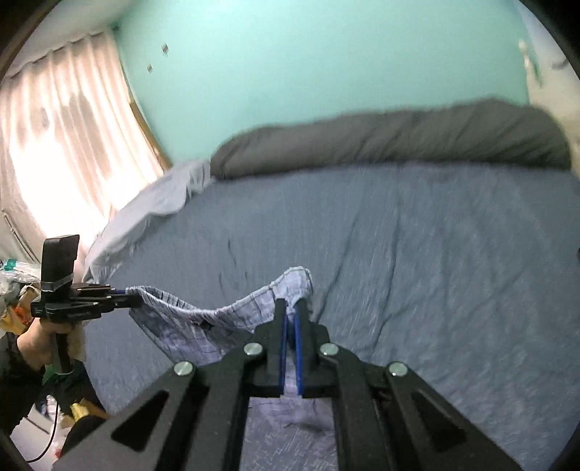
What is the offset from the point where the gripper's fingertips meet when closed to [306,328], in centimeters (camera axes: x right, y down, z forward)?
(0.7, 0.2, -2.9)

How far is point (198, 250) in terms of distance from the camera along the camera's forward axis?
687 millimetres

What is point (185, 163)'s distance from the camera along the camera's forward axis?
148.0cm

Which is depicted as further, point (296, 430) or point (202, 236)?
point (202, 236)

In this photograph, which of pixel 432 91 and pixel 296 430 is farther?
pixel 432 91

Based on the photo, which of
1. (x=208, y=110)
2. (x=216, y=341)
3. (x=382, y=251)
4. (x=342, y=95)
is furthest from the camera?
(x=208, y=110)

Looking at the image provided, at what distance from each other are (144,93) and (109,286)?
6.522 feet

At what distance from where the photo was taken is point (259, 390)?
6.8 centimetres

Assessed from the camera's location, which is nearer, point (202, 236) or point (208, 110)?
point (202, 236)

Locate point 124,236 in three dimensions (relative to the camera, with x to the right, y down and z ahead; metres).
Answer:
(-0.791, -0.058, 0.853)

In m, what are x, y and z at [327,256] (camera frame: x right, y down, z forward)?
(0.083, 0.018, 0.476)

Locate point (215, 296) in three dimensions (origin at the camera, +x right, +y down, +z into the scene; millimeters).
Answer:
(-170, 112, 488)

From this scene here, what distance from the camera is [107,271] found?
0.783 metres

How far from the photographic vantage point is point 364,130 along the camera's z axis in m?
0.724

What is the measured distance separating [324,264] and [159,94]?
1.866m

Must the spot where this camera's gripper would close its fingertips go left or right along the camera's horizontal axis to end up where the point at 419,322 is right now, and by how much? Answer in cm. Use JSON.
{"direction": "right", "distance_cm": 20.0}

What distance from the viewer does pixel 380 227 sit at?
1.606 feet

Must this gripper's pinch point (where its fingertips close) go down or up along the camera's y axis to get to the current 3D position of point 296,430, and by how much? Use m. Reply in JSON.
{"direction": "down", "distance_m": 0.200}

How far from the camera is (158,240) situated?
877mm

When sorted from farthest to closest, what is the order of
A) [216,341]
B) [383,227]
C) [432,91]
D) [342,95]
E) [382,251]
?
[342,95], [432,91], [383,227], [382,251], [216,341]

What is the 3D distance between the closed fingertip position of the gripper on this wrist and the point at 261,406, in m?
0.232

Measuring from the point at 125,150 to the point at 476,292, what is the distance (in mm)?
2177

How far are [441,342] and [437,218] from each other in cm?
31.3

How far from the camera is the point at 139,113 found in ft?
4.505

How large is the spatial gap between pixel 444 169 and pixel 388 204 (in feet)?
0.964

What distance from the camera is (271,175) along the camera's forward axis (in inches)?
38.59

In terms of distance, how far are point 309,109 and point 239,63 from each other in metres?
0.521
